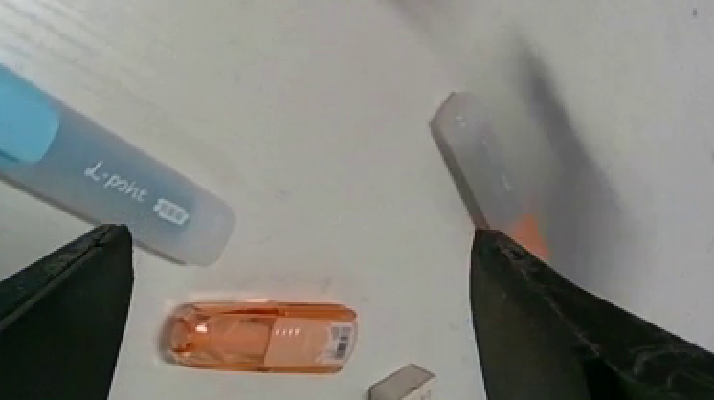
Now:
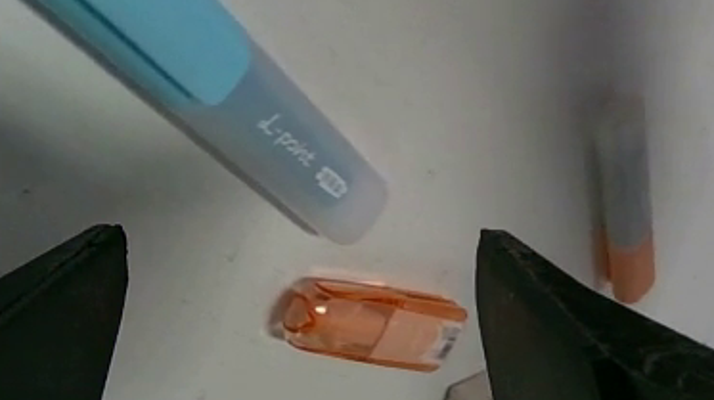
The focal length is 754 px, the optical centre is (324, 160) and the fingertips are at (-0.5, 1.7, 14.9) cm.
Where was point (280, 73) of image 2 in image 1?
[96, 127]
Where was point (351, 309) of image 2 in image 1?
[230, 324]
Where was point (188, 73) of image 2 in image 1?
[5, 139]
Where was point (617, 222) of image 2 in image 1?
[490, 205]
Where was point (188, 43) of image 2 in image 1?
out of view
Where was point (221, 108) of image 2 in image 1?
[43, 164]
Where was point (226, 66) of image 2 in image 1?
[39, 127]
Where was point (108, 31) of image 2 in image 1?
out of view
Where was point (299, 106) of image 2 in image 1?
[122, 151]
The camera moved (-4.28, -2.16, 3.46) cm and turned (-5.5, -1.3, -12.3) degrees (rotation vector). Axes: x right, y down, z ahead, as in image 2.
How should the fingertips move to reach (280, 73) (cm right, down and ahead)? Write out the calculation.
In image 1: (96, 127)
Lens distortion: small
Corrected for the turn = (96, 127) rotated by (5.5, 1.3, 12.3) degrees = (132, 8)
Disparity in x = 132 - 280 = -148 px
Pixels from centre = 132 - 324 = -192 px
Depth = (focal length * move right - pixels from centre * move ahead) / disparity = (754 * (-4.28) - (-192) * 3.46) / (-148) = (-3227.12 - (-664.32)) / (-148) = -2562.8 / (-148) = 17.3 cm
Right of the camera = (x - centre x) * depth / focal length = (280 - 324) * 17.3 / 754 = -1.0 cm
Down from the camera = (y - centre y) * depth / focal length = (73 - 160) * 17.3 / 754 = -2.0 cm
Offset = (right, down, depth) - fingertips = (-1.0, -2.0, 17.3) - (-0.5, 1.7, 14.9) = (-0.5, -3.7, 2.4) cm
Would closing now pinch that exact spot? no
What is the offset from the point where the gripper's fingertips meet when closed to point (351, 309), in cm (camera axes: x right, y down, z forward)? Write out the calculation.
In image 1: (230, 324)
Lens distortion: small
Corrected for the turn = (230, 324) rotated by (5.5, 1.3, 12.3) degrees = (224, 228)
Disparity in x = 224 - 351 = -127 px
Pixels from centre = 224 - 324 = -100 px
Depth = (focal length * move right - pixels from centre * move ahead) / disparity = (754 * (-4.28) - (-100) * 3.46) / (-127) = (-3227.12 - (-346)) / (-127) = -2881.12 / (-127) = 22.7 cm
Right of the camera = (x - centre x) * depth / focal length = (351 - 324) * 22.7 / 754 = 0.8 cm
Down from the camera = (y - centre y) * depth / focal length = (309 - 160) * 22.7 / 754 = 4.5 cm
Offset = (right, down, depth) - fingertips = (0.8, 4.5, 22.7) - (-0.5, 1.7, 14.9) = (1.3, 2.8, 7.8) cm
Would closing now pinch that exact spot? no
